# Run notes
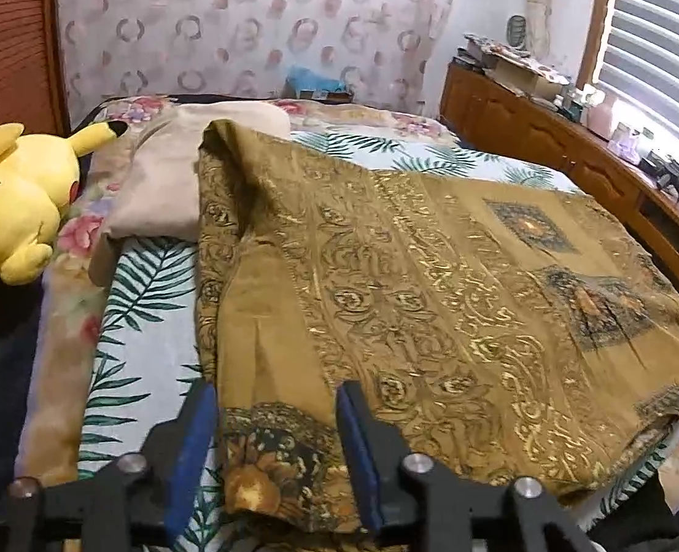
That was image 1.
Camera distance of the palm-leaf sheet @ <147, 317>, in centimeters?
21.1 centimeters
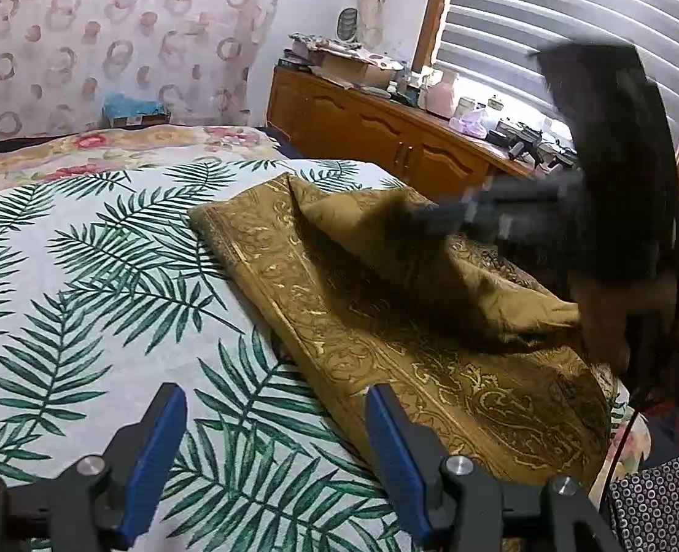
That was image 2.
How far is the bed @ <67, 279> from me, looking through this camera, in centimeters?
21.6 centimeters
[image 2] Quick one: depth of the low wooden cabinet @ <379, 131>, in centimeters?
163.6 centimeters
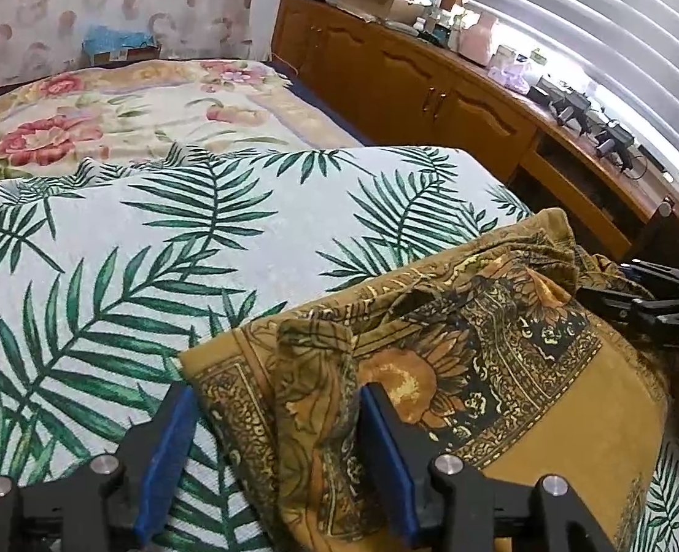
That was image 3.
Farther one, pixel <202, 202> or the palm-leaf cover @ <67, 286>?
pixel <202, 202>
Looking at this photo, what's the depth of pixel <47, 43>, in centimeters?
104.7 centimeters
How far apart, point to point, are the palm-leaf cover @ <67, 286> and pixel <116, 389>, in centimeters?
5.6 centimeters
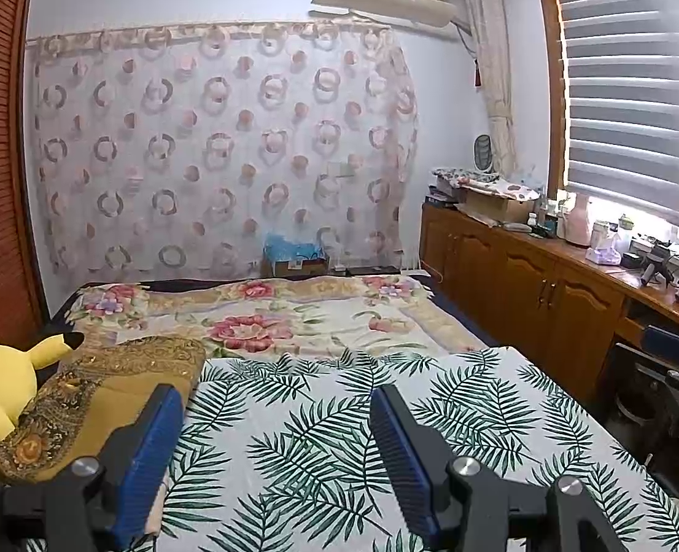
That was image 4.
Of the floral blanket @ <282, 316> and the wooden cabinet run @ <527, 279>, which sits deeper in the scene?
the wooden cabinet run
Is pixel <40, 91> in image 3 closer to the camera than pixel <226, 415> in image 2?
no
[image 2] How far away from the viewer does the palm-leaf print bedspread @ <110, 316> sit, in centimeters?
20.6 centimeters
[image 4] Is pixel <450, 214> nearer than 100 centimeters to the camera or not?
no
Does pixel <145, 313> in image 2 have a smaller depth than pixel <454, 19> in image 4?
yes
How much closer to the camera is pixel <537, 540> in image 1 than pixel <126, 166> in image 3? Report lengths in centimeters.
55.0 centimeters
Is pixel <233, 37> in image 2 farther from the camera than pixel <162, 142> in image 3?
yes
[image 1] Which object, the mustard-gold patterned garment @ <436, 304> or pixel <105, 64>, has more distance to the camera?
pixel <105, 64>
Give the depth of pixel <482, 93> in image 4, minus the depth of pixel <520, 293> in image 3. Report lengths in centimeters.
199.7 centimeters
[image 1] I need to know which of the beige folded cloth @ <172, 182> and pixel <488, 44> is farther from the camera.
pixel <488, 44>
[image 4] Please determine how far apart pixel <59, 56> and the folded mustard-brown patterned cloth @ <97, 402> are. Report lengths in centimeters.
216.8 centimeters
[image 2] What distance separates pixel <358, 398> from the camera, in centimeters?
18.5 centimeters
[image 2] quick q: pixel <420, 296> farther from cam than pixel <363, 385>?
yes
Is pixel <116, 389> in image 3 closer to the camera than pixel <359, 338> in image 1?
yes
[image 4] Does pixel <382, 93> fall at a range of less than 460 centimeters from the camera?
yes
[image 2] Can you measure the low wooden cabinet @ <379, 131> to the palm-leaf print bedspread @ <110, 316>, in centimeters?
162.0 centimeters
